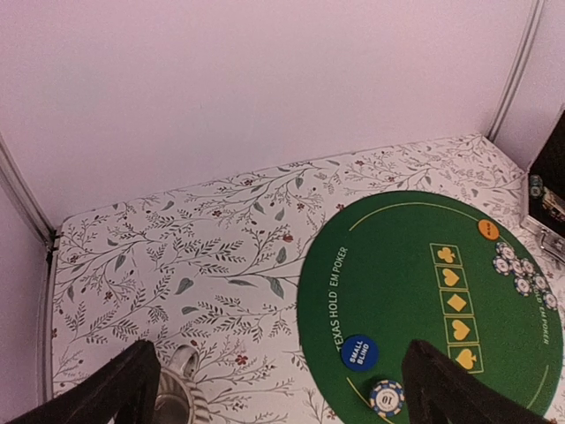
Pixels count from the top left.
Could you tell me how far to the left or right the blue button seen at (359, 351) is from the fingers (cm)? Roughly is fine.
10 cm to the right
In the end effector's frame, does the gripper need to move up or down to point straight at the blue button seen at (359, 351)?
down
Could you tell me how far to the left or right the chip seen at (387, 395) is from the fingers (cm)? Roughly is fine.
12 cm to the right
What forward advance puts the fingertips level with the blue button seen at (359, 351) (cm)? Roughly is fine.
17 cm
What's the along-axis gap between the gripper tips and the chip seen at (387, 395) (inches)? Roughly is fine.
4 in
